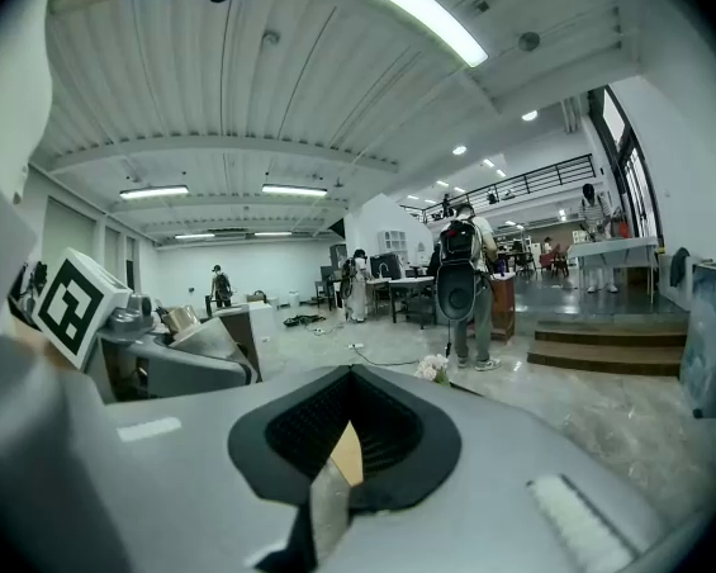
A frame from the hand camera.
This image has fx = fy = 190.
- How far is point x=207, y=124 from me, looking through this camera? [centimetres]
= 132.9
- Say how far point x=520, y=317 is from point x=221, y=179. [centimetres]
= 484.2
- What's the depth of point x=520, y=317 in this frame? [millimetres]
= 1916
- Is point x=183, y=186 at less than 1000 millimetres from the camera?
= no
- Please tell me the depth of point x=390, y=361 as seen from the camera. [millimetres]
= 1967
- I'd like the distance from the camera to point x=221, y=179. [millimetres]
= 2531
